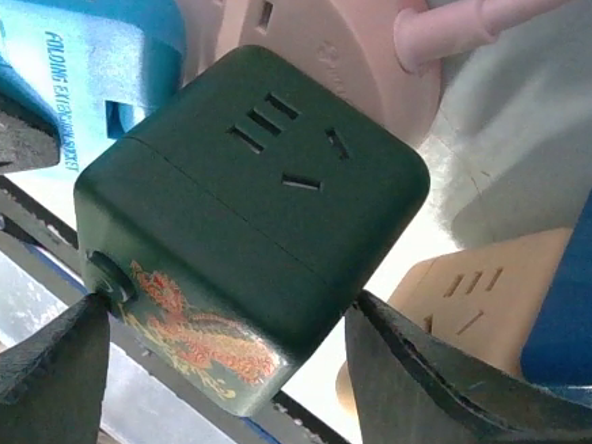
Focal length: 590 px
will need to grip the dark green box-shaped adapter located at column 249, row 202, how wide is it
5.8 cm
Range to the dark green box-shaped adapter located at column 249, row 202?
11.9 cm
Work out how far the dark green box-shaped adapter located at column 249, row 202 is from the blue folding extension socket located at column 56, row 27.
6.4 cm
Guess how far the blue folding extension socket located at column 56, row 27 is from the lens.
13.7 cm
